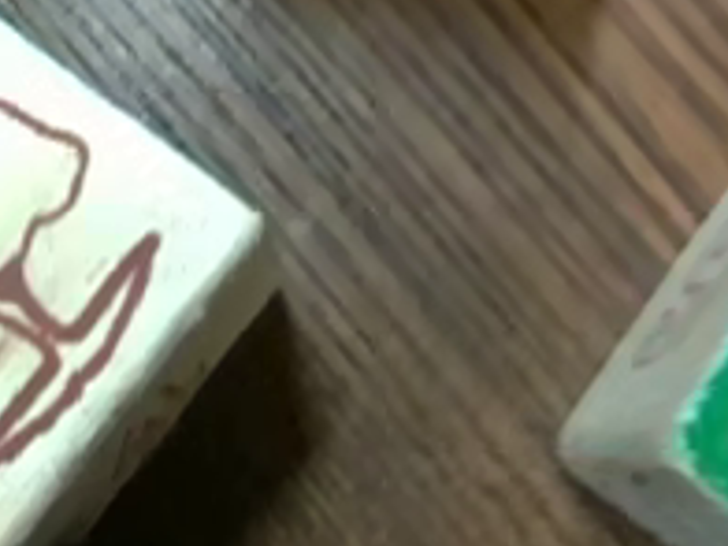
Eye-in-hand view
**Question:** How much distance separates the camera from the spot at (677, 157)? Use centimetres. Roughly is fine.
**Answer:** 11 centimetres.

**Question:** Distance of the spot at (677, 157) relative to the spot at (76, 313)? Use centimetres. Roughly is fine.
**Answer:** 6 centimetres.

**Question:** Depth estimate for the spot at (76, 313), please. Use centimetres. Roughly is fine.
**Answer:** 7 centimetres.

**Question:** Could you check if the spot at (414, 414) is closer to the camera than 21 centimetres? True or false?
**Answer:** True.

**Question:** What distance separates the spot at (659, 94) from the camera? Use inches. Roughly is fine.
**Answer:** 4 inches.

